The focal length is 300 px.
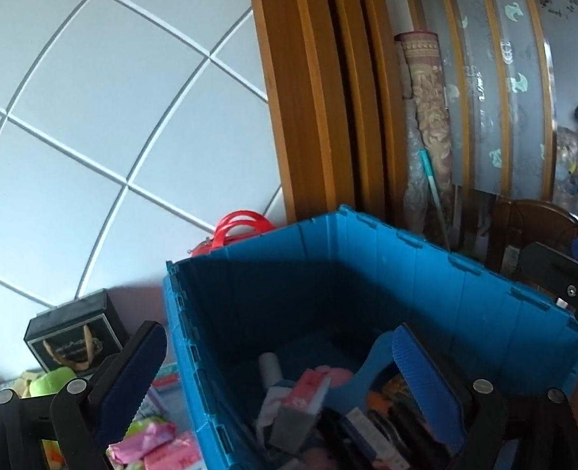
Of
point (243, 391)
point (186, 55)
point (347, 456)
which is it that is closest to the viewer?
point (347, 456)

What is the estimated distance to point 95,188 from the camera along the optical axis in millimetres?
651

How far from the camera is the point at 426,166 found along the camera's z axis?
42.37 inches

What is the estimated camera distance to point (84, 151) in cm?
60.7

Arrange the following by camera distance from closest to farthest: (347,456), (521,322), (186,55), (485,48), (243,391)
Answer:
(521,322) → (347,456) → (243,391) → (186,55) → (485,48)

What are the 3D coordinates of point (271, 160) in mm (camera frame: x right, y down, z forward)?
(-53, -232, 903)

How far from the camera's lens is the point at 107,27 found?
52.9 cm

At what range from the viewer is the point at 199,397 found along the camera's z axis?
24.2 cm

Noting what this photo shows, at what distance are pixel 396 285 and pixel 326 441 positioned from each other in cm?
30.7

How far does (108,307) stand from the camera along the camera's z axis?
65.9cm

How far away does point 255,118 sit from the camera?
83.7cm

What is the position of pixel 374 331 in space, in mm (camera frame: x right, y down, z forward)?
(191, 213, 612)

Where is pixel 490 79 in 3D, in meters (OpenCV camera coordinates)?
(0.915, -0.703, 0.969)

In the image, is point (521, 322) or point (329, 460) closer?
point (521, 322)

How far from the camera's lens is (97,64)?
555mm

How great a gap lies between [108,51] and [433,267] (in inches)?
35.21

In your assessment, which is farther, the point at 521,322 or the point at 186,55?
the point at 186,55

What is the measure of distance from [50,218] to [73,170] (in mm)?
145

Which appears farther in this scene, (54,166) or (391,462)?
(54,166)

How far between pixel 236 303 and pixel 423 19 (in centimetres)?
155.1

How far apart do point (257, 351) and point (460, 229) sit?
3.934 ft

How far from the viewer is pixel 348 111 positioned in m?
0.867

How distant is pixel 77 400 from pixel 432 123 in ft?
4.226
